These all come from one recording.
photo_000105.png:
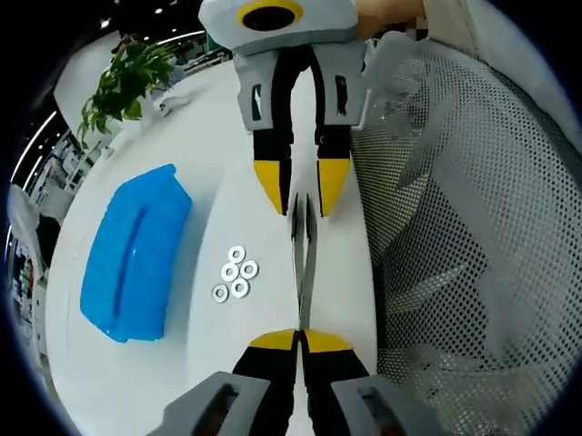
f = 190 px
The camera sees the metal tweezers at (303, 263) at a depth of fourteen centimetres.
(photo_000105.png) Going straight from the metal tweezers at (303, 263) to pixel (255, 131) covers ten centimetres.
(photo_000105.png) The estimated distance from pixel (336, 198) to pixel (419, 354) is thirteen centimetres.
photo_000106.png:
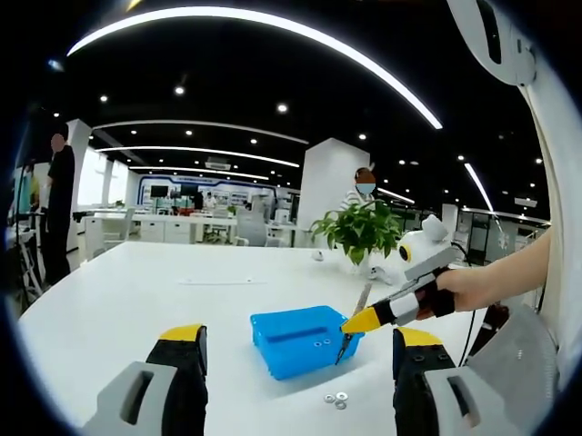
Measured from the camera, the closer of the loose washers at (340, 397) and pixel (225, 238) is the loose washers at (340, 397).
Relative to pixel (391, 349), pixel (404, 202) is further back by four hundred twenty-eight centimetres.
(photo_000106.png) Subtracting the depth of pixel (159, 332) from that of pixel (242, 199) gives four hundred sixty-four centimetres.
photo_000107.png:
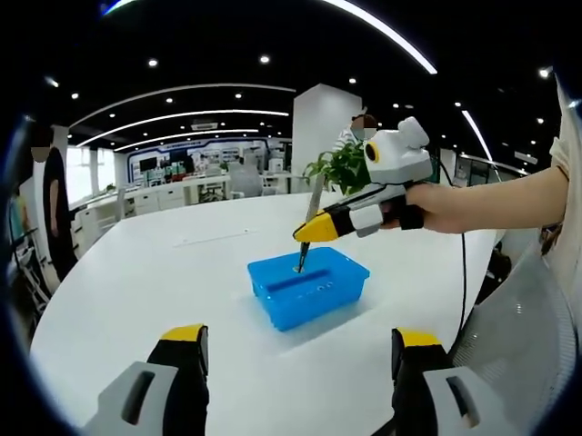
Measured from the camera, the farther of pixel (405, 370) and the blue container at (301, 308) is the blue container at (301, 308).
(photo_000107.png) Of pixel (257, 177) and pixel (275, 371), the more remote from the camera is pixel (257, 177).
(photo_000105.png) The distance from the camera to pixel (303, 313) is thirteen centimetres.
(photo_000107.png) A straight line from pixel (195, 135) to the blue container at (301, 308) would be five hundred forty-five centimetres long.
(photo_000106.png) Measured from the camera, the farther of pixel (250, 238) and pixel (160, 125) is pixel (160, 125).
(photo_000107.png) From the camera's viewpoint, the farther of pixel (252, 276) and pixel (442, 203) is pixel (252, 276).
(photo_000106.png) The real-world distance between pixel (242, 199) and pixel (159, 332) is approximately four hundred ninety-seven centimetres.
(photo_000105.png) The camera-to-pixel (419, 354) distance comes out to ten centimetres.
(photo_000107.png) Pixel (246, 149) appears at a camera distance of four hundred forty-eight centimetres.
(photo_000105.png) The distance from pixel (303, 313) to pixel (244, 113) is fifteen centimetres.
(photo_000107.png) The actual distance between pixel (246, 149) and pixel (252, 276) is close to five hundred one centimetres.
